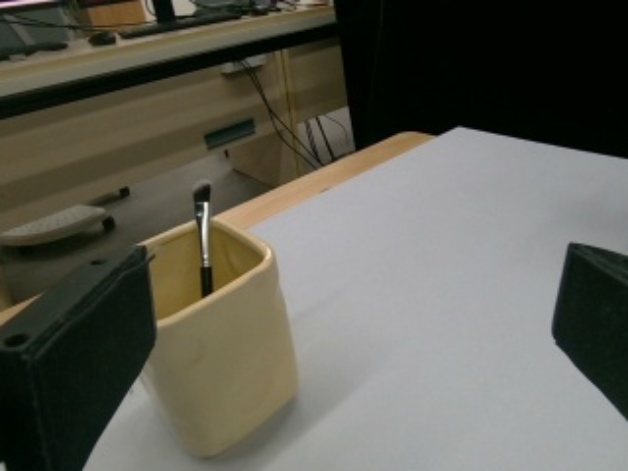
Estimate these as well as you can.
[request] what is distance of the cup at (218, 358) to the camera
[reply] I'd estimate 0.214 meters.
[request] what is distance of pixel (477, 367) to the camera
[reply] I'd estimate 0.283 meters.
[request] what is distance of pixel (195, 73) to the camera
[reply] I'd estimate 1.408 meters.
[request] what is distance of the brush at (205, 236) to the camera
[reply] I'd estimate 0.258 meters.
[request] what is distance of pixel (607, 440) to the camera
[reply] I'd estimate 0.233 meters.
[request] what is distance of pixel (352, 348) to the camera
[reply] I'd estimate 0.311 meters.
